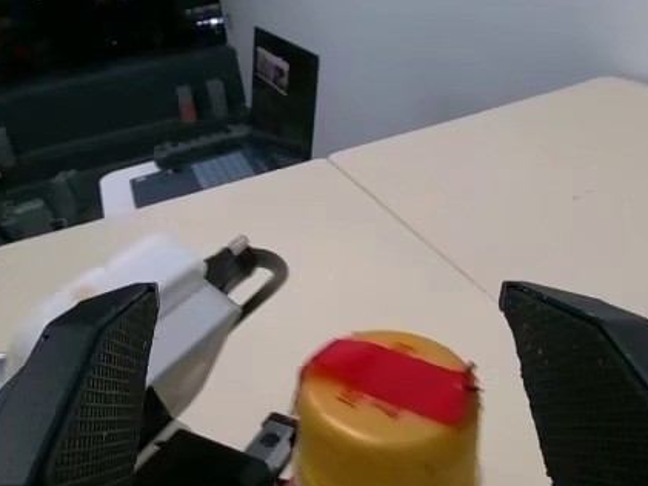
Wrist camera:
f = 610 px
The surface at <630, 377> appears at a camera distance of 0.072 metres.
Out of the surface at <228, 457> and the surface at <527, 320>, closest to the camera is the surface at <527, 320>.
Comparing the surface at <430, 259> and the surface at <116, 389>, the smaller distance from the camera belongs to the surface at <116, 389>.
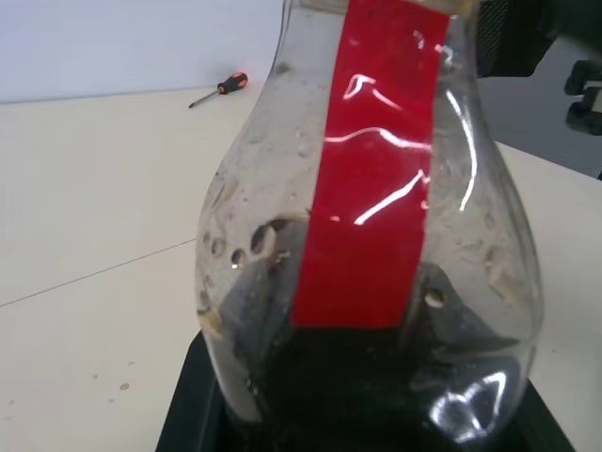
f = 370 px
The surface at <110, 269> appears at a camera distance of 0.268 metres.
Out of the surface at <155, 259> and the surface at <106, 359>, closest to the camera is the surface at <106, 359>.
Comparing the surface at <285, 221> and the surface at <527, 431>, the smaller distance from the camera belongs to the surface at <527, 431>.
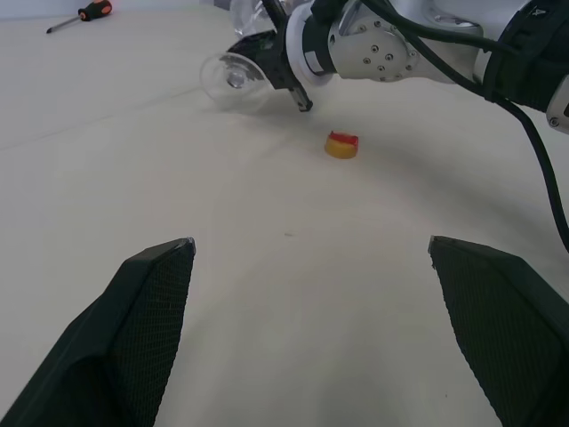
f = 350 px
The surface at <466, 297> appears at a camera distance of 0.083 metres.
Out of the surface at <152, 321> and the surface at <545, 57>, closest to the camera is the surface at <152, 321>.
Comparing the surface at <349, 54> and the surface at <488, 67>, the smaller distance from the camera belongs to the surface at <488, 67>.
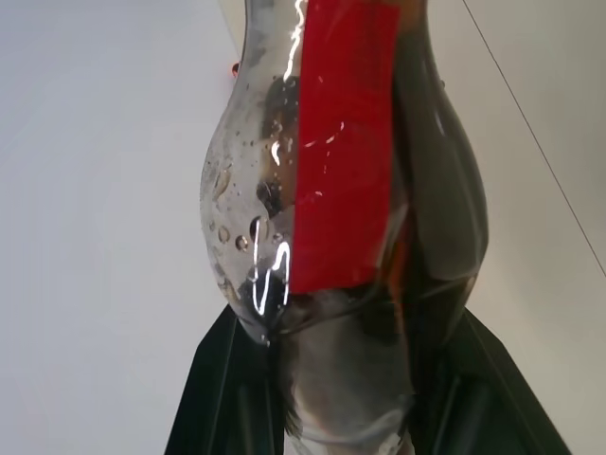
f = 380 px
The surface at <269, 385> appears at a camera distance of 0.065 metres.
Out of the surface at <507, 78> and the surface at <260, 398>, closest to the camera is the surface at <260, 398>.
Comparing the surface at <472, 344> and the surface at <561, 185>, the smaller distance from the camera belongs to the surface at <472, 344>.
